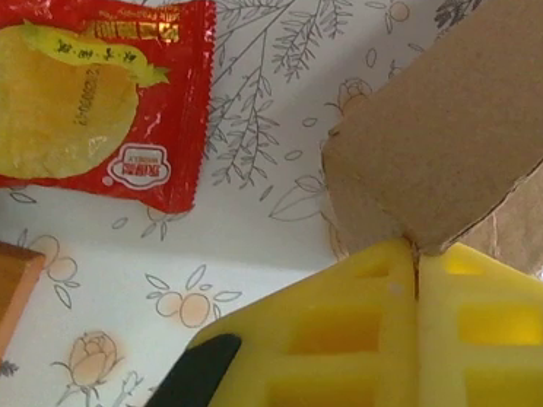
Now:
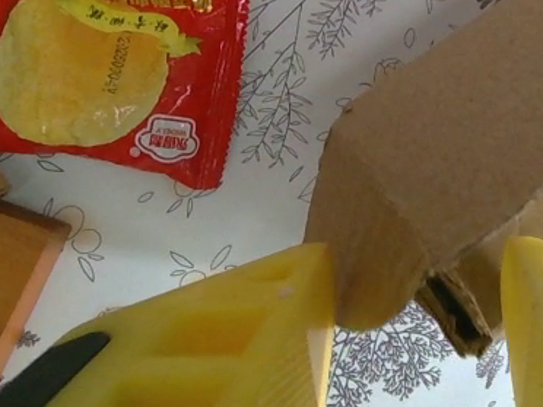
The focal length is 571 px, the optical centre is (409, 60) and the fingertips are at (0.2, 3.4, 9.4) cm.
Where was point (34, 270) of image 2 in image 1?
[11, 301]
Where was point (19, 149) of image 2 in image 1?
out of view
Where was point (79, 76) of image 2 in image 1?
[50, 110]
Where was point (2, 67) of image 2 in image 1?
out of view
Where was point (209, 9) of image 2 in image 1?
[176, 39]
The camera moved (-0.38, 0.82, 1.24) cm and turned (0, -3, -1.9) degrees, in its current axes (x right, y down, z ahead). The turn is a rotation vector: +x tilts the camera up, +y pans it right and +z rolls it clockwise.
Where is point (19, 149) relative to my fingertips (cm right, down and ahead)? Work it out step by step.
In image 1: out of view, so can't triangulate
Depth by eye ~ 19.8 cm
Right of the camera ~ -13.7 cm
Down from the camera ~ 3.1 cm
Offset = (right, down, depth) - fingertips = (-13.7, 3.1, 19.8) - (0.2, 3.4, 9.4) = (-13.9, -0.3, 10.4) cm
Between the fingers? no
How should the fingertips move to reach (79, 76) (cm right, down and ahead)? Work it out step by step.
In image 1: (50, 110)
Lens distortion: small
Without the rotation = (50, 110) rotated by (0, 3, 1.9) degrees = (89, 97)
Parallax in y = 97 - 76 = 21 px
Pixels from centre = 97 - 60 = 37 px
Depth = (focal length * move down - pixels from centre * move ahead) / parallax = (571 * 0.82 - 37 * 1.24) / 21 = (468.22 - 45.88) / 21 = 422.34 / 21 = 20.1 cm
Right of the camera = (x - centre x) * depth / focal length = (79 - 409) * 20.1 / 571 = -11.6 cm
Down from the camera = (y - centre y) * depth / focal length = (76 - 60) * 20.1 / 571 = 0.6 cm
Offset = (right, down, depth) - fingertips = (-11.6, 0.6, 20.1) - (0.2, 3.4, 9.4) = (-11.8, -2.8, 10.7) cm
Between the fingers? no
